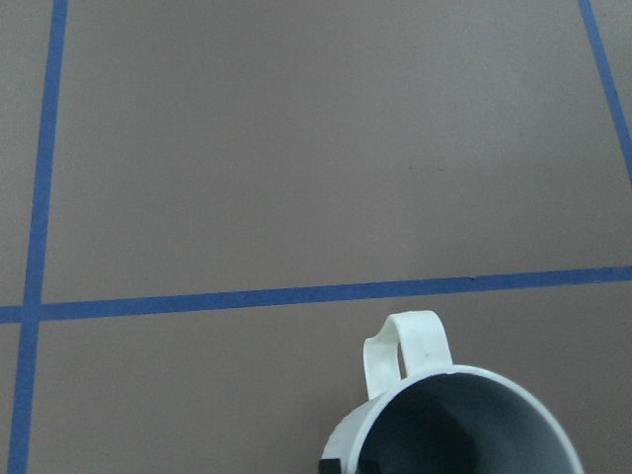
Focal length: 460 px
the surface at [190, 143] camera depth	305 mm.
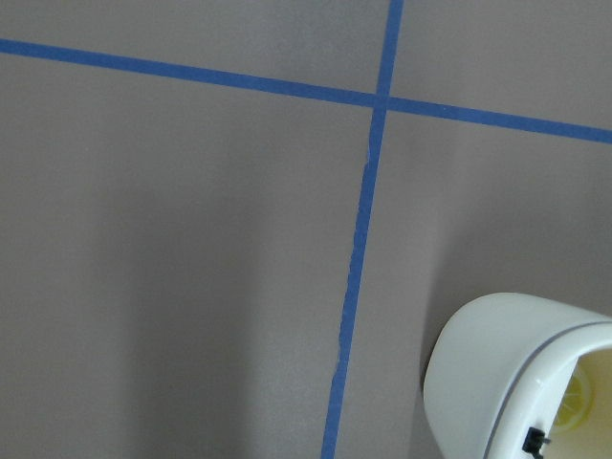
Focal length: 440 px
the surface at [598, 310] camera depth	334 mm.
